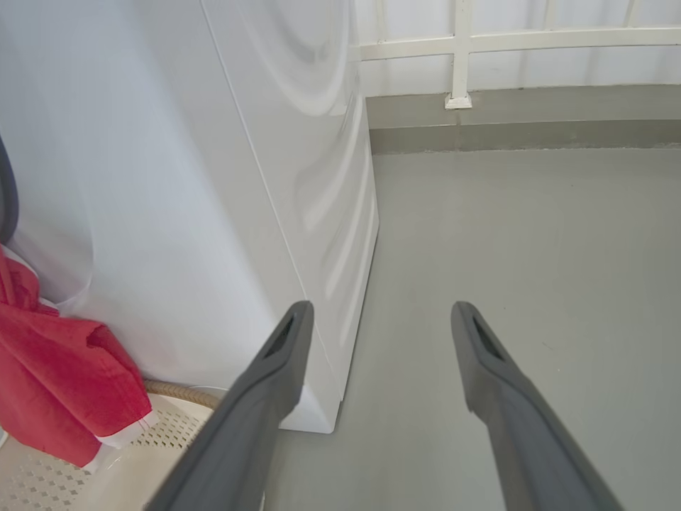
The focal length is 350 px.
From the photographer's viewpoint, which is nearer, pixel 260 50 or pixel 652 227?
pixel 260 50

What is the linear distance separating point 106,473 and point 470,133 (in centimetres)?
93.7

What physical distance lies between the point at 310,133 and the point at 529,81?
0.90 meters

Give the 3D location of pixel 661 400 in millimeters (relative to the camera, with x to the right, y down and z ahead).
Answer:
(387, 176, 377)

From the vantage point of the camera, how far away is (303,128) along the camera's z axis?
29.6cm

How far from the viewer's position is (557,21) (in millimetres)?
772

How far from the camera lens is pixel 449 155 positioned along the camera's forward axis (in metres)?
0.86

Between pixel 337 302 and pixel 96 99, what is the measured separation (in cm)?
30.8

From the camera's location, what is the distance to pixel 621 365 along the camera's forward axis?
1.370 ft

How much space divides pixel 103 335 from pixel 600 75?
1206 millimetres

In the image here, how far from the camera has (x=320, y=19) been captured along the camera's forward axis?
329 mm

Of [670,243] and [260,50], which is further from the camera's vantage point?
[670,243]

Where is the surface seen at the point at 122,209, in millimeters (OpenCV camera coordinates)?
(-126, -26, 208)

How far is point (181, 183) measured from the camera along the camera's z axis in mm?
184

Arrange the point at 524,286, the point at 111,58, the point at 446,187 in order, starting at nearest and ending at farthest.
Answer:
the point at 111,58 < the point at 524,286 < the point at 446,187

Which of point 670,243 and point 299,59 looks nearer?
point 299,59

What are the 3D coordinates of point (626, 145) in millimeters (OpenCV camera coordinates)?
(681, -263, 761)

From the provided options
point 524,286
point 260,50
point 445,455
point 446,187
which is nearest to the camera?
point 260,50

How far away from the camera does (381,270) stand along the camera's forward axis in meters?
0.62

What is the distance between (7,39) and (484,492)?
0.51 meters

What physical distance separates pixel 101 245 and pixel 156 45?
0.478 feet

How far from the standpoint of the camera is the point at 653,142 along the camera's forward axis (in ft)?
2.43

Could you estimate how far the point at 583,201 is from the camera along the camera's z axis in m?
0.65
